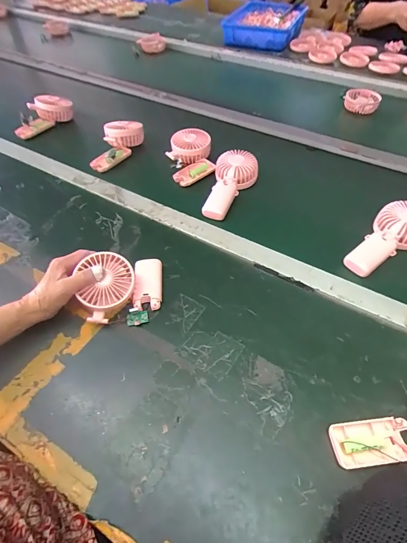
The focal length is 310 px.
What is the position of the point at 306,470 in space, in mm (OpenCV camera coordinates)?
(116, 224, 350)

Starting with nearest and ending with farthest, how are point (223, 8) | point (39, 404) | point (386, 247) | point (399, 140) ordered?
point (39, 404), point (386, 247), point (399, 140), point (223, 8)

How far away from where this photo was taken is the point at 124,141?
0.736m

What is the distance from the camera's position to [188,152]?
2.293ft

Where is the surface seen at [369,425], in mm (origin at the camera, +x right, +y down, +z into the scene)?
(196, 182, 368)

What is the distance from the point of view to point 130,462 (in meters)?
0.355

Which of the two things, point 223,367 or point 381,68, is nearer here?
point 223,367

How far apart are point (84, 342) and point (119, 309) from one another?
0.223 feet

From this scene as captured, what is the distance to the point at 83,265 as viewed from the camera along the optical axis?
18.19 inches

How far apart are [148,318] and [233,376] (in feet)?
0.490

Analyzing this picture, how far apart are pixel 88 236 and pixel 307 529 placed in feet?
1.754

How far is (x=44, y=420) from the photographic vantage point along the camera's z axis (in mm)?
383

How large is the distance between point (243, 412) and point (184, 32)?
62.18 inches

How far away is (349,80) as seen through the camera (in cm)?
100.4

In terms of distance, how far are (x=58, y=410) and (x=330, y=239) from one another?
698 millimetres

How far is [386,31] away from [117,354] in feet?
5.103

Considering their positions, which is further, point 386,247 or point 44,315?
point 386,247

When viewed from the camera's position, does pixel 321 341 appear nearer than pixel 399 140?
Yes

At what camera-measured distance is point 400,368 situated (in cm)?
42.6

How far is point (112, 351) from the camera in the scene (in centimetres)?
44.0

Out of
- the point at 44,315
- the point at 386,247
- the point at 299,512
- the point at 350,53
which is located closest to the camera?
the point at 299,512

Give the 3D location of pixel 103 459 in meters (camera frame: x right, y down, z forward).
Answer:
(-0.115, 0.216, 0.358)

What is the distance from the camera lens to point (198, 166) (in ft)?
2.285
